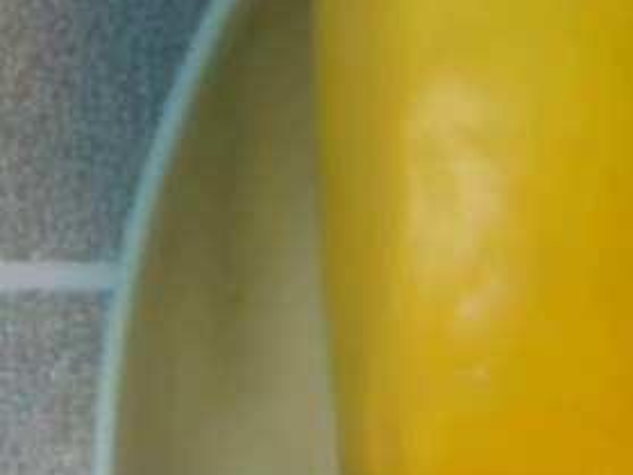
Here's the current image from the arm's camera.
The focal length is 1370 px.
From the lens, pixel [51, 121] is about 138 mm away.
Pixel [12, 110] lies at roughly 137 mm from the camera.
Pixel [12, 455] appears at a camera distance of 142 mm.
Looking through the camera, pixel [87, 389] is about 143 mm away.
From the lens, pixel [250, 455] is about 147 mm away.
